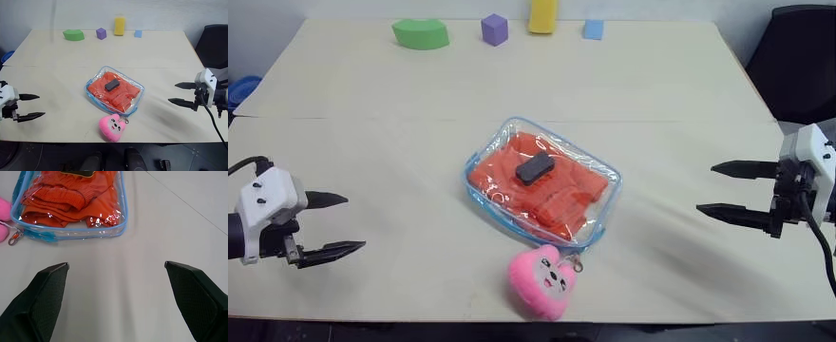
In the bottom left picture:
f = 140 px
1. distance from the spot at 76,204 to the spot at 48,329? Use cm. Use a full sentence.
A string stretched from the spot at 76,204 to the spot at 48,329 would measure 19.6 cm.
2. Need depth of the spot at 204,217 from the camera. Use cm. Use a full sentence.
Relative to the camera, the spot at 204,217 sits at a depth of 29.8 cm.
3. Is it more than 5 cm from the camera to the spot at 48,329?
Yes.
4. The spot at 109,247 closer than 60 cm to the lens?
Yes.
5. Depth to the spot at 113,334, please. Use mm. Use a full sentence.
Measured from the camera, the spot at 113,334 is 186 mm away.
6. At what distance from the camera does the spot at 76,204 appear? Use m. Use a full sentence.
The depth of the spot at 76,204 is 0.221 m.
